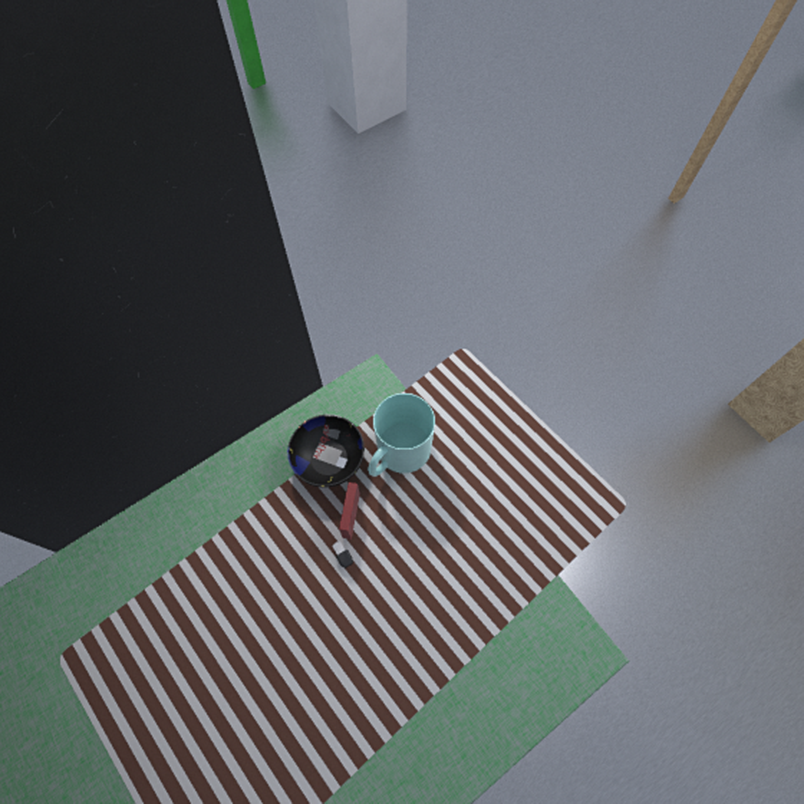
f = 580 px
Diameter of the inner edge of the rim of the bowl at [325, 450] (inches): 4.0
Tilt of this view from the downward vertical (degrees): 26
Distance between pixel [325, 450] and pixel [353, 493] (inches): 4.1
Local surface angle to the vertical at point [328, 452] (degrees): 90
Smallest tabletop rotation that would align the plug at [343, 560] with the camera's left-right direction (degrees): 58
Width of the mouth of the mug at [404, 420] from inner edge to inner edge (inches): 3.1
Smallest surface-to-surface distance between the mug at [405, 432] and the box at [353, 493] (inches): 0.8
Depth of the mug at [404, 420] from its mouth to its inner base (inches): 3.6
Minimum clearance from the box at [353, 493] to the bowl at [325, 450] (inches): 0.4
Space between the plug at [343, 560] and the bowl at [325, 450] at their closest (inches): 2.8
